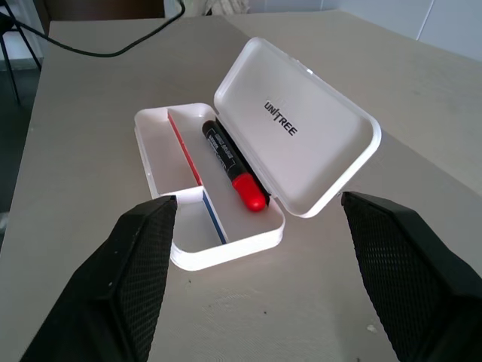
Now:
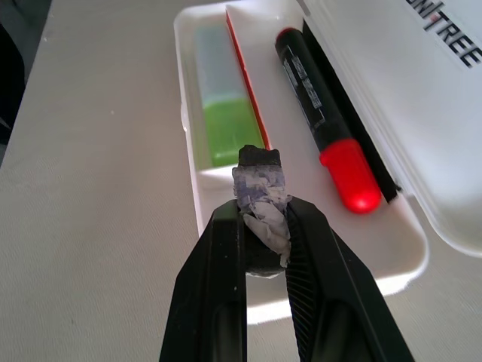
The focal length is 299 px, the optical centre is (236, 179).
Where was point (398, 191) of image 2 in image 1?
[270, 196]
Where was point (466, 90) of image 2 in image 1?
[293, 145]
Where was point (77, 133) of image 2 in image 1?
[69, 184]
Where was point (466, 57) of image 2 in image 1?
[290, 131]
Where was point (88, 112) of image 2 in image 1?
[76, 172]
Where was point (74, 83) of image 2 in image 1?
[63, 155]
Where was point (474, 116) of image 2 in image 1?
[298, 155]
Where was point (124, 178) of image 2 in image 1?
[107, 207]
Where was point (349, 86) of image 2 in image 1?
[243, 149]
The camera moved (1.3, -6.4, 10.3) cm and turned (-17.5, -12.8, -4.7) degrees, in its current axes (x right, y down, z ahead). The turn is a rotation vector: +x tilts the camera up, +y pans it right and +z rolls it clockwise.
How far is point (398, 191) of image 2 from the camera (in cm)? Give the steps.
Same point in image 1: (270, 196)
Lens distortion: small
Without the rotation = (270, 196) rotated by (17.5, 12.8, 4.7) degrees = (345, 107)
Shift in y = 107 - 191 = -84 px
Pixels from centre = 107 - 179 = -72 px
Depth = (focal length * move down - pixels from centre * move ahead) / shift = (299 * (-6.4) - (-72) * 10.3) / (-84) = (-1913.6 - (-741.6)) / (-84) = -1172 / (-84) = 14.0 cm
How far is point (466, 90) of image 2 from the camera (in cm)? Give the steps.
Same point in image 1: (293, 145)
Lens distortion: small
Without the rotation = (293, 145) rotated by (17.5, 12.8, 4.7) degrees = (383, 48)
Shift in x = 383 - 466 = -83 px
Pixels from centre = 383 - 236 = 147 px
Depth = (focal length * move right - pixels from centre * move ahead) / shift = (299 * 1.3 - 147 * 10.3) / (-83) = (388.7 - 1514.1) / (-83) = -1125.4 / (-83) = 13.6 cm
